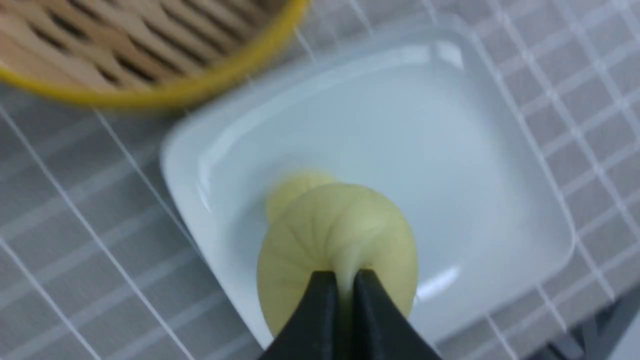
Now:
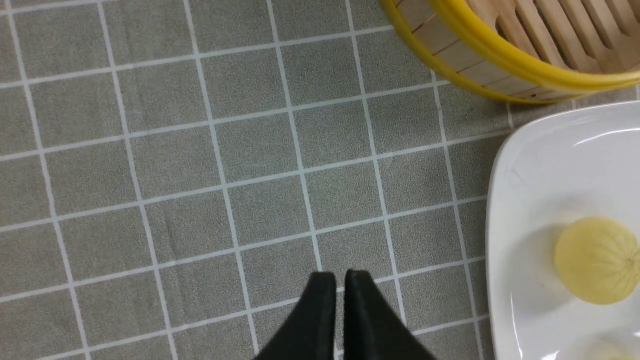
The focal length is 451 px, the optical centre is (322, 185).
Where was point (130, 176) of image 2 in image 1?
out of view
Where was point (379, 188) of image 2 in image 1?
[83, 220]
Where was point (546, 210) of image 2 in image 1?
[247, 178]
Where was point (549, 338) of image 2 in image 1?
hidden
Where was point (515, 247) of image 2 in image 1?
[230, 222]
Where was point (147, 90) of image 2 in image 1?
out of view
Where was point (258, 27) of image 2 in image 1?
out of view
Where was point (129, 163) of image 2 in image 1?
out of view
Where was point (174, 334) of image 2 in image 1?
out of view
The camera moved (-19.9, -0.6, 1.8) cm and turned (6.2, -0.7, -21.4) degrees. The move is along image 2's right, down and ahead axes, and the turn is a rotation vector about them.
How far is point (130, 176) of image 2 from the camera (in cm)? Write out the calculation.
Same point in image 1: out of view, so can't triangulate
Depth by eye ~ 26.8 cm
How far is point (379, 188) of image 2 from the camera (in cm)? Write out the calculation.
Same point in image 1: (83, 220)
Lens distortion: small
Without the rotation = (83, 220) rotated by (-6.2, 0.7, 21.4) degrees = (84, 179)
Disparity in x = 84 - 379 = -295 px
Pixels from centre = 84 - 322 = -238 px
Depth = (focal length * move right - pixels from centre * move ahead) / disparity = (451 * (-19.9) - (-238) * 1.8) / (-295) = (-8974.9 - (-428.4)) / (-295) = -8546.5 / (-295) = 29.0 cm
